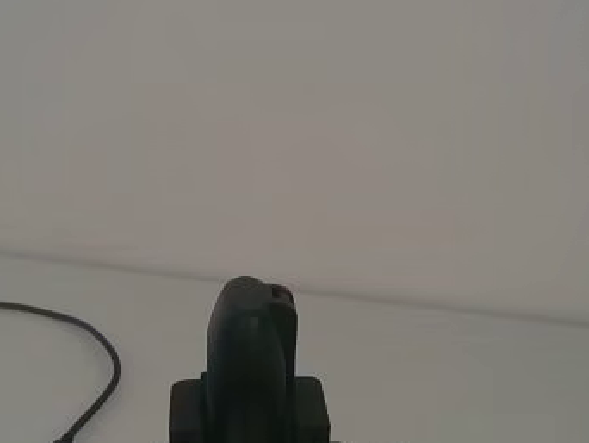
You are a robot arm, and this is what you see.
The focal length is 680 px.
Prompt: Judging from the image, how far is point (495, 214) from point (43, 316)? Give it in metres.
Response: around 0.340 metres

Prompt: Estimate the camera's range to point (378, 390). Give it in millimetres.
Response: around 427 millimetres

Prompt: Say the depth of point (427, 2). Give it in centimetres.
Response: around 46.6 centimetres

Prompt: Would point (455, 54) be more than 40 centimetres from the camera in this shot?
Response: yes

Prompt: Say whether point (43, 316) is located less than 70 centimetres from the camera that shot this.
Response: yes

